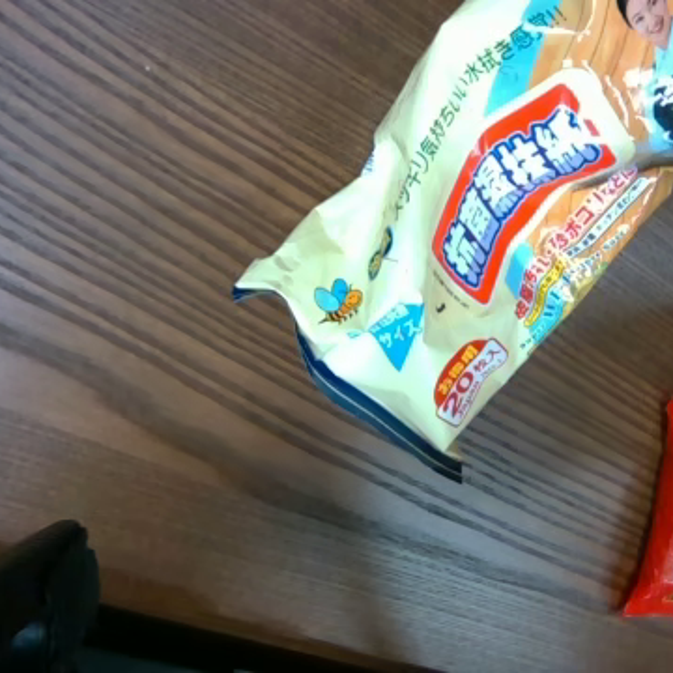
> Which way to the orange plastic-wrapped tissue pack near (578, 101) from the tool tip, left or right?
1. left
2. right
2
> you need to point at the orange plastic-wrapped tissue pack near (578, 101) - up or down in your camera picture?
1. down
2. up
2
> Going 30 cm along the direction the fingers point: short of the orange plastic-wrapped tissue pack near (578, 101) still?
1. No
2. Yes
1
